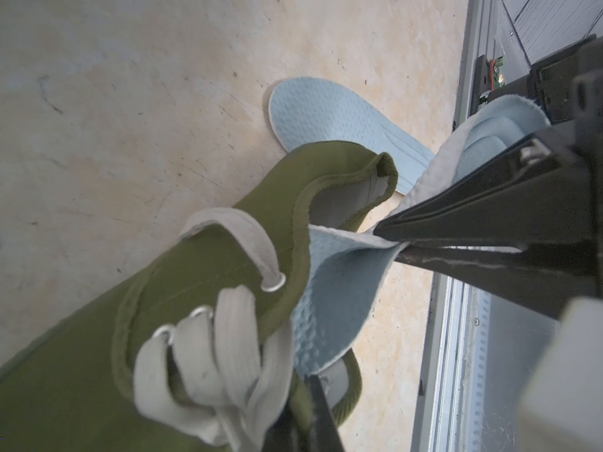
The real-world distance between the spot at pixel 456,150 and the spot at pixel 583,171 is approximately 7.1 cm.
The spot at pixel 401,428 sits 23.7 cm from the camera.
Looking through the camera, the spot at pixel 514,191 is about 8.3 cm away.
Of the spot at pixel 103,14 and the spot at pixel 583,171, the more remote from the camera is the spot at pixel 103,14.
Looking at the spot at pixel 13,107 and the spot at pixel 443,312, what sits nearer the lens is the spot at pixel 13,107.
The image puts the spot at pixel 456,150 at a depth of 13.8 cm.
